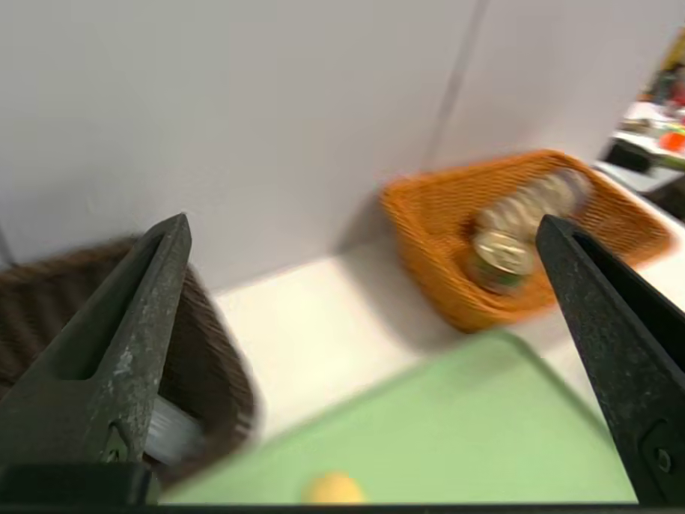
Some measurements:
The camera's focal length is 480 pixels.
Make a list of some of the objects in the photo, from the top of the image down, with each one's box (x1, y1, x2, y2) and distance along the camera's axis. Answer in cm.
orange plastic basket: [382, 151, 672, 333]; 56.6 cm
clear plastic container: [477, 169, 591, 241]; 57.9 cm
green cutting board: [163, 331, 636, 504]; 42.1 cm
yellow round object: [305, 472, 365, 504]; 35.2 cm

